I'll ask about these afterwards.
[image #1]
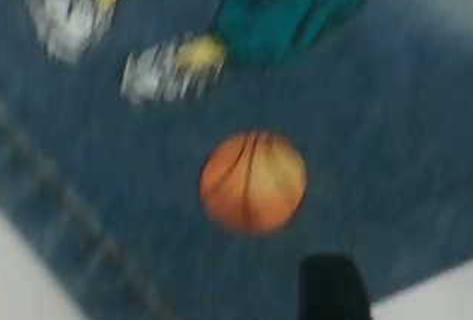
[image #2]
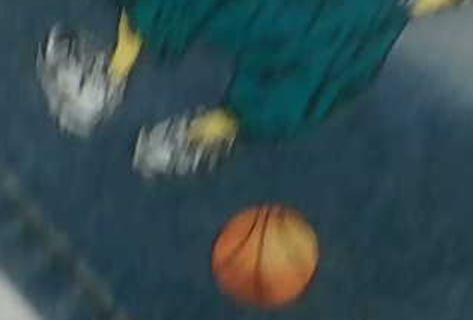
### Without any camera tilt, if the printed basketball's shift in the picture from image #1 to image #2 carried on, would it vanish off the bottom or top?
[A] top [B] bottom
B

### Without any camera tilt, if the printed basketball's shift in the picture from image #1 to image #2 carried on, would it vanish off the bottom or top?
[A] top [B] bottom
B

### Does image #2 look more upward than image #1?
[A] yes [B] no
A

